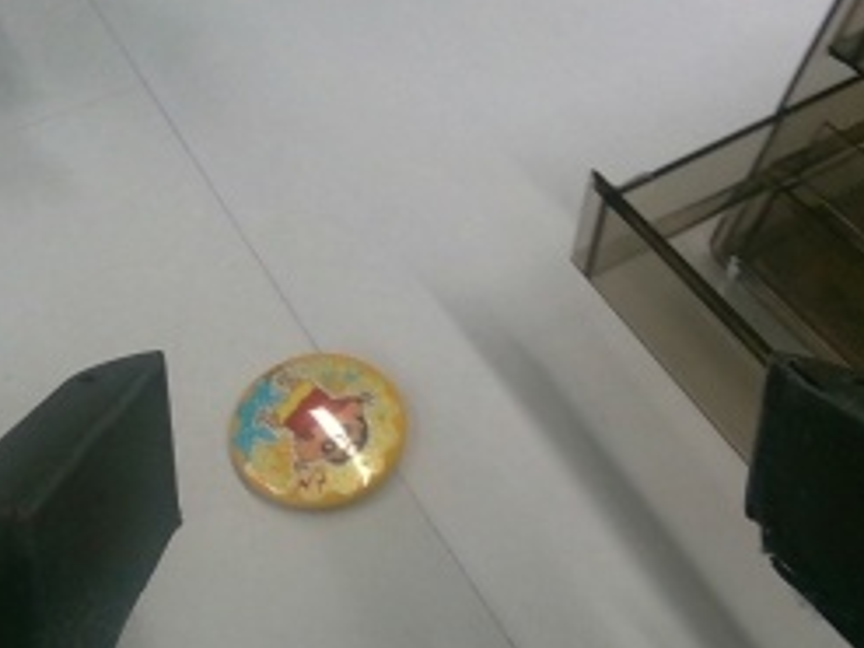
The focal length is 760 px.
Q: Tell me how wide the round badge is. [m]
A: Around 0.043 m.
